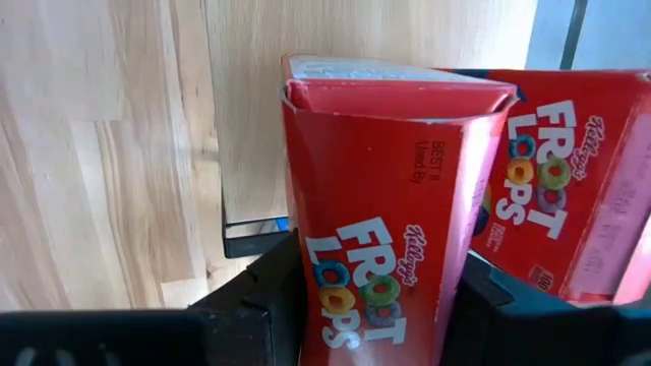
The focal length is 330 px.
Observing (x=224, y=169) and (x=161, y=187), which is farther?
(x=161, y=187)

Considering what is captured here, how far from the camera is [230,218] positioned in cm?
18.7

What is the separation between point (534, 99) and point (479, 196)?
7.0 cm

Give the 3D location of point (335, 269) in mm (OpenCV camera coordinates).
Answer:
(1, 18, 69)

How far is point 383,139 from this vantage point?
0.187ft

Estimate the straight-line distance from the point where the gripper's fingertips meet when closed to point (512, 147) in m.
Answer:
0.065

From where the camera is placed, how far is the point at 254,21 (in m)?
0.158

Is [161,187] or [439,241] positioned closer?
[439,241]

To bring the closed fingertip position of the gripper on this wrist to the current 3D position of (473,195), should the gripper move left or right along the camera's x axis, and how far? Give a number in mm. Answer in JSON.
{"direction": "right", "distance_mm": 17}

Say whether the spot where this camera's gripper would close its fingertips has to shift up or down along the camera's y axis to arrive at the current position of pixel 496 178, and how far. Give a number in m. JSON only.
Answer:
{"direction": "up", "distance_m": 0.020}

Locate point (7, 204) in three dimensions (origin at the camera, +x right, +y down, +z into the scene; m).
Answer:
(-0.273, 0.019, 0.274)

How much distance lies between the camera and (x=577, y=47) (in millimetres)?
1486

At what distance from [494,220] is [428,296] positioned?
0.239 ft

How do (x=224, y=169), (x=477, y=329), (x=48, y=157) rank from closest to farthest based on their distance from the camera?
(x=477, y=329)
(x=224, y=169)
(x=48, y=157)

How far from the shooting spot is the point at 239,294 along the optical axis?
0.063 metres

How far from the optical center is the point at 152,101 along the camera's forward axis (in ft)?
0.930

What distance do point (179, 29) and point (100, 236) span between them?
20.3 centimetres

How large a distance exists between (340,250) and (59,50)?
0.305 meters

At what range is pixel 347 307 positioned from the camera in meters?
0.073

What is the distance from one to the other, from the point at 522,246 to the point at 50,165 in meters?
0.346

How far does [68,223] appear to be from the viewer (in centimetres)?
29.4

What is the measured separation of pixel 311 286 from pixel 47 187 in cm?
31.7

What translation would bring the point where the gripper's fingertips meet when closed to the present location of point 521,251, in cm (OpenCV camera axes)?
(5.7, 0.6, 0.8)

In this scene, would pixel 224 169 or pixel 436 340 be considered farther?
pixel 224 169

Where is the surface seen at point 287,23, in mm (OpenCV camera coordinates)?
(-22, -79, 163)

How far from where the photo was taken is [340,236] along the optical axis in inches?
2.59

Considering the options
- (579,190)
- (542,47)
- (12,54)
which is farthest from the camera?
(542,47)
